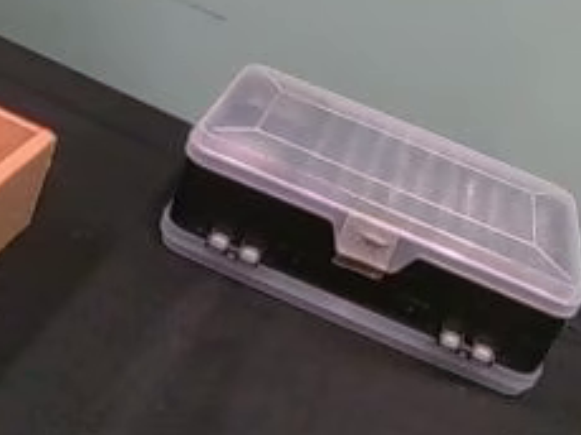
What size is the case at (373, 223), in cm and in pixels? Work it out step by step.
Actual size: about 15.6 cm
Endpoints: (186, 142), (580, 313)
Apparent size = sqrt((580 - 186)^2 + (313 - 142)^2) = 430 px
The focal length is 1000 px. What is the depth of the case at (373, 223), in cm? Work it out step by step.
Depth = focal length * actual size / apparent size = 1000 * 15.6 / 430 = 36.3 cm
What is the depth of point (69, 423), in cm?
29.7
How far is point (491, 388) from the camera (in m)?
0.377
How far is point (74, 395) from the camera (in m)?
0.307
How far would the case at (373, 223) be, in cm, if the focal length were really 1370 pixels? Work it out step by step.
Depth = focal length * actual size / apparent size = 1370 * 15.6 / 430 = 49.7 cm
